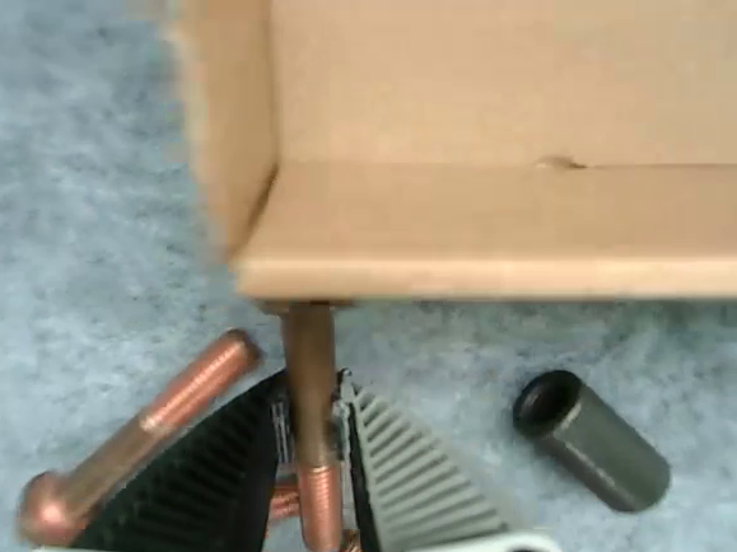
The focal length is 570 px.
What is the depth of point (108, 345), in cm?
13.2
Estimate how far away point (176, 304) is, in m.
0.13
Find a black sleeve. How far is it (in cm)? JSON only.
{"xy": [589, 439], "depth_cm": 12.3}
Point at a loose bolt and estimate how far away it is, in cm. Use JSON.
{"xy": [140, 431], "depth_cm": 13.4}
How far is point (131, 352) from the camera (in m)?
0.13
